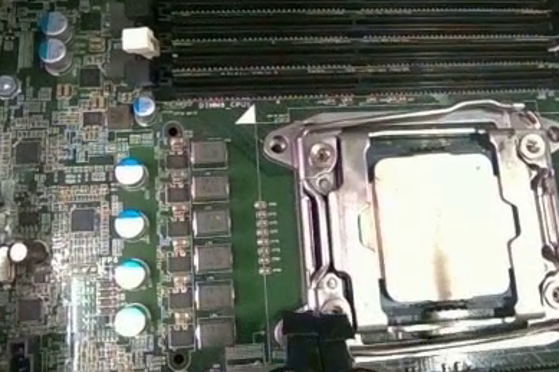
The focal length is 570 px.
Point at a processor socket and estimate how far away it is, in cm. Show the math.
Location: (431, 223)
Edges: (420, 111), (444, 348)
Apparent size = sqrt((444 - 420)^2 + (348 - 111)^2) = 238 px
Real size: about 7.4 cm
Distance = focal length * real size / apparent size = 570 * 7.4 / 238 = 17.7 cm
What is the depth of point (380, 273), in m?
0.169
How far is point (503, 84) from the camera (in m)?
0.194
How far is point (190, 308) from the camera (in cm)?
16.5
